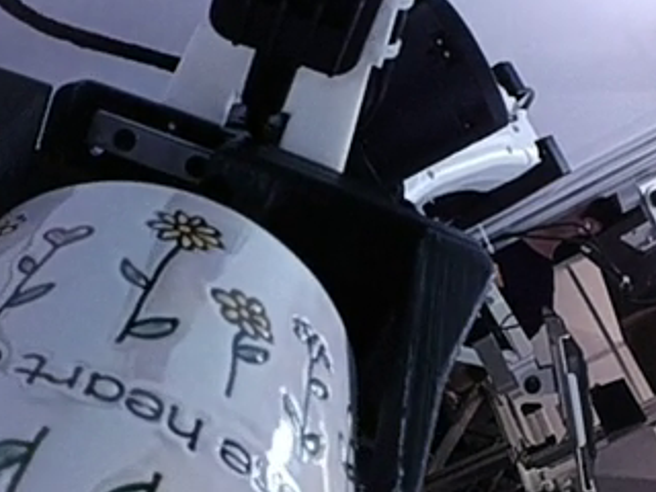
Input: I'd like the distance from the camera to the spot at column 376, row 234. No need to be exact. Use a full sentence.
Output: Seen from the camera, the spot at column 376, row 234 lies at a depth of 16 cm.
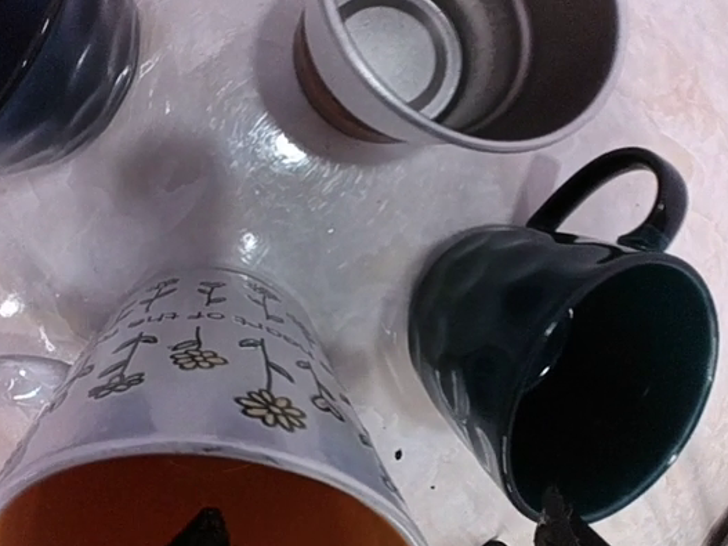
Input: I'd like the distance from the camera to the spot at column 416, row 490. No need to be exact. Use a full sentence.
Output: Seen from the camera, the spot at column 416, row 490 lies at a depth of 21 cm.
